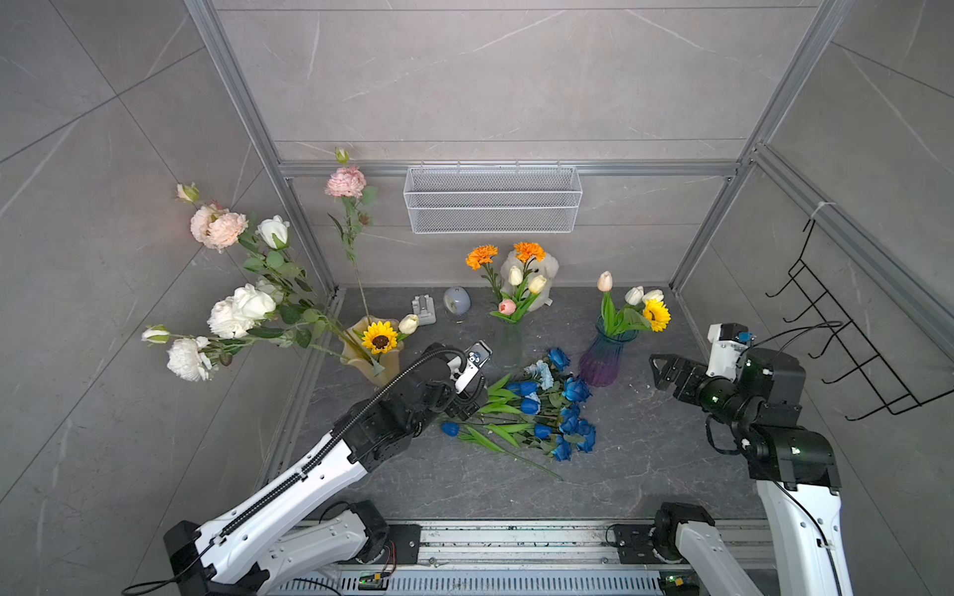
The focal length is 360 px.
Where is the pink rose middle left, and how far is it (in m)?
(345, 182), 0.748 m
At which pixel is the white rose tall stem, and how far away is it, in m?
(274, 230), 0.701 m
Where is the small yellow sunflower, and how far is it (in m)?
(380, 338), 0.778 m
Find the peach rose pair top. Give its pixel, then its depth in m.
(215, 226), 0.625 m
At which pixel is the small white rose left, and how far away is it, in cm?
(185, 357), 52.6 cm
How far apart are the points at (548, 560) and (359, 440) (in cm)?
52.5
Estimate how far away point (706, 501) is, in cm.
80.6
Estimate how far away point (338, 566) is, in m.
0.726
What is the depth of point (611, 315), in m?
0.870
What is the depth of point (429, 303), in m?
1.169
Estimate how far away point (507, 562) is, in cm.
74.2
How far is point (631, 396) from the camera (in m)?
0.975
